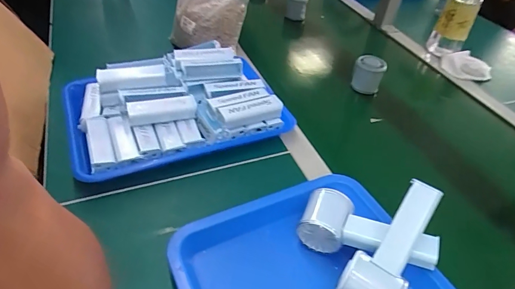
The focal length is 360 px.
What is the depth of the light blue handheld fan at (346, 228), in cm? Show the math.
Edge pixels: (304, 210), (436, 265)
True size ~ 16.9 cm
Size in pixels = sqrt((436 - 304)**2 + (265 - 210)**2) = 143 px
Distance from the camera = focal length * true size / size in pixels = 360 * 16.9 / 143 = 42.5 cm
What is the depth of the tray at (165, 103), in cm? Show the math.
Edge pixels: (71, 169), (289, 112)
True size ~ 37.2 cm
Size in pixels = sqrt((289 - 71)**2 + (169 - 112)**2) = 225 px
Distance from the camera = focal length * true size / size in pixels = 360 * 37.2 / 225 = 59.5 cm
